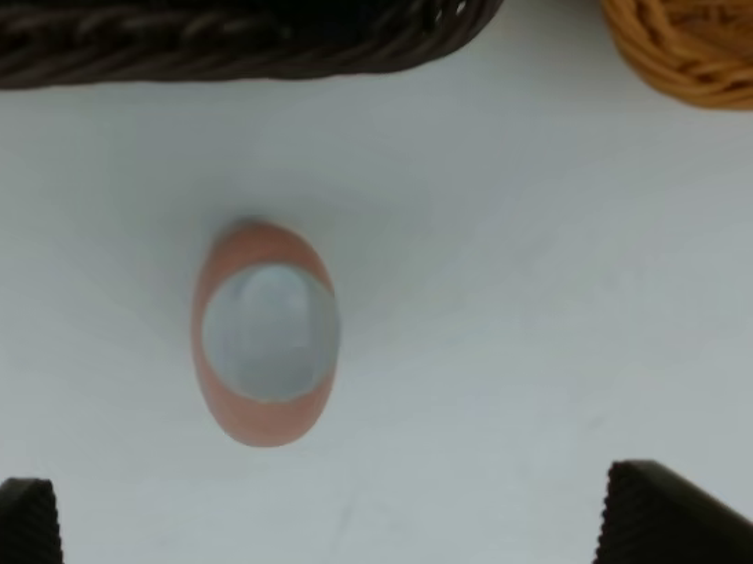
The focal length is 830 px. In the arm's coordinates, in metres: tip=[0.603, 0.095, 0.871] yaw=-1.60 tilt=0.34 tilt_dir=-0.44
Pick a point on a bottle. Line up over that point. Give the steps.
Bottle: at (264, 332)
Spot straight below the gripper: (300, 409)
Offset right in the picture: about -0.009 m
Offset up in the picture: about 0.018 m
Picture right, in the arm's axes = (cos(yaw), sin(yaw)) = (cos(-1.60), sin(-1.60)) = (-0.029, -1.000)
Picture up, in the arm's axes = (-sin(yaw), cos(yaw)) = (1.000, -0.029)
Move = offset right * picture right + offset up * picture up = -0.009 * (-0.029, -1.000) + 0.018 * (1.000, -0.029) = (0.018, 0.008) m
Goal = tip + move = (0.603, 0.095) + (0.018, 0.008) = (0.621, 0.103) m
Length of the move = sqrt(0.018^2 + 0.008^2) = 0.01970 m
Already lined up (within 0.02 m)? 0.01970 < 0.02, so yes
